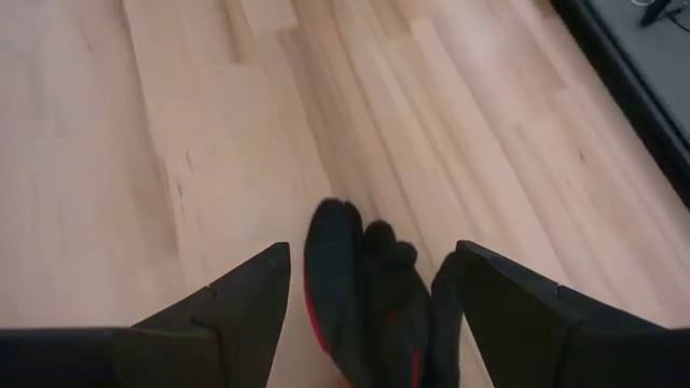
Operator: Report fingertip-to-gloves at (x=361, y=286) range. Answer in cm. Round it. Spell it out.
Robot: nine centimetres
